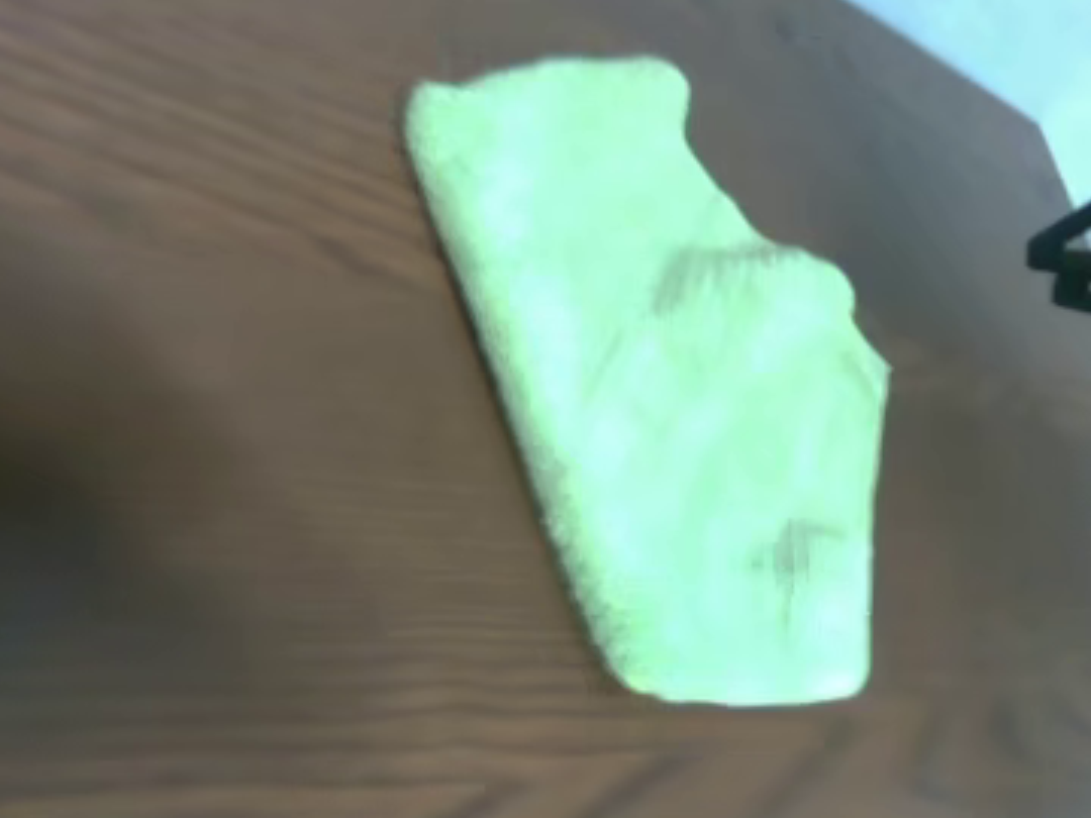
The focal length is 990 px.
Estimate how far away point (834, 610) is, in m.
0.44
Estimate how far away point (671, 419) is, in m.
0.43
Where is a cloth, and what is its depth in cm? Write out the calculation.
Pixel: (689, 374)
Opposite edges: (572, 59), (811, 701)
Size in pixels = √((811 − 572)² + (701 − 59)²) = 685 px
Physical size ≈ 31.4 cm
Distance from the camera = focal length × physical size / size in pixels = 990 × 31.4 / 685 = 45.4 cm
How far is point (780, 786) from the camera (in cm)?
39.6
